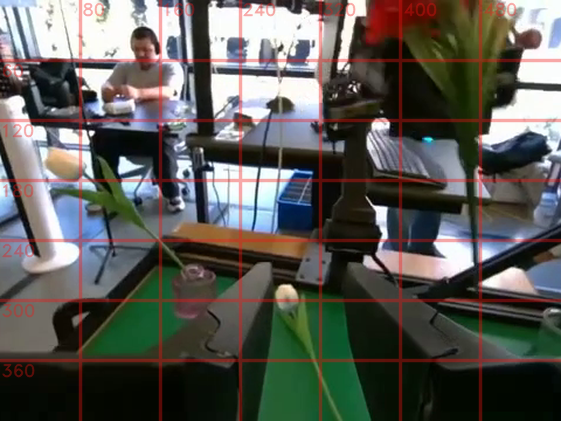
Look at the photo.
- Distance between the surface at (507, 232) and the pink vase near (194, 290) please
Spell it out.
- two hundred fifty-nine centimetres
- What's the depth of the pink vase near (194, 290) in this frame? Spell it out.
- fifty-eight centimetres
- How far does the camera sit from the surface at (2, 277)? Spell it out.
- two hundred three centimetres
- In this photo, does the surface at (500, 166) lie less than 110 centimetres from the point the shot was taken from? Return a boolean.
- false
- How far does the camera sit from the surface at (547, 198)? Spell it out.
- two hundred seventy-six centimetres
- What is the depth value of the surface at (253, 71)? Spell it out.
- three hundred eleven centimetres
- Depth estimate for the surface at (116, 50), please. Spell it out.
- three hundred twenty-one centimetres
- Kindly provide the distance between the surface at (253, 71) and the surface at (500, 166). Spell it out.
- two hundred four centimetres
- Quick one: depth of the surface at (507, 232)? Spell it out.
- two hundred fifty-seven centimetres
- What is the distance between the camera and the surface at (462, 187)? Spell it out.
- ninety-four centimetres
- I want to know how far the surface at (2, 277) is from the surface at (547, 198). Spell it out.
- three hundred fifty-seven centimetres
